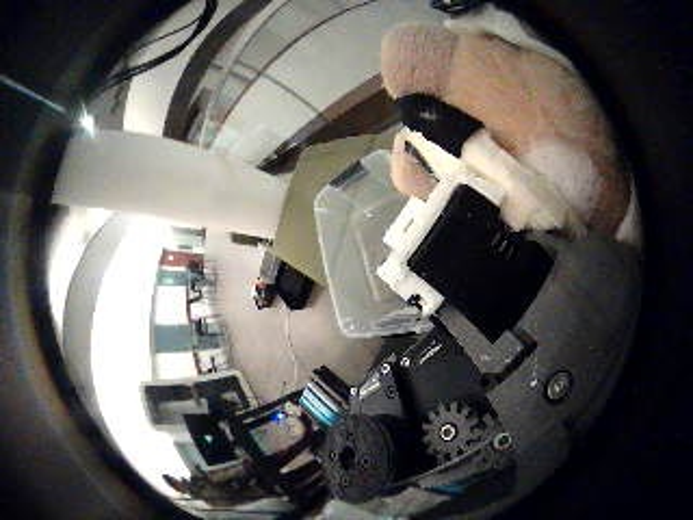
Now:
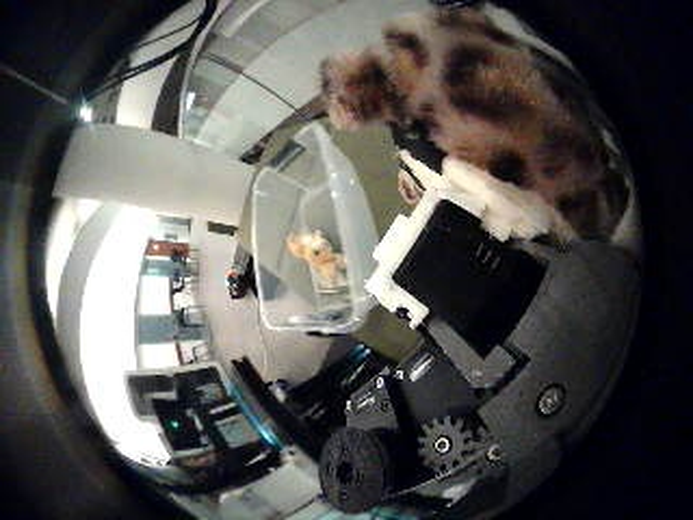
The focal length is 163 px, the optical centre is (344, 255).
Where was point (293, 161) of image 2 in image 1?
[355, 181]
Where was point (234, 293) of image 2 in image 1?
[261, 302]
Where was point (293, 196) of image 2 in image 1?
[347, 211]
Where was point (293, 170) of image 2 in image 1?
[353, 188]
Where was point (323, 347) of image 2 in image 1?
[359, 352]
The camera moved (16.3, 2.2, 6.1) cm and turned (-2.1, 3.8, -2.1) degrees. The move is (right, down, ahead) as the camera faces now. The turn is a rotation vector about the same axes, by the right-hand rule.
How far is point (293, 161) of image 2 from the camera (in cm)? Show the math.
In image 1: (355, 181)
Lens distortion: too large to triangulate
Estimated depth ≈ 42.7 cm
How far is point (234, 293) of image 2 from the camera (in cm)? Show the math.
In image 1: (261, 302)
Lens distortion: too large to triangulate
Estimated depth ≈ 166.0 cm
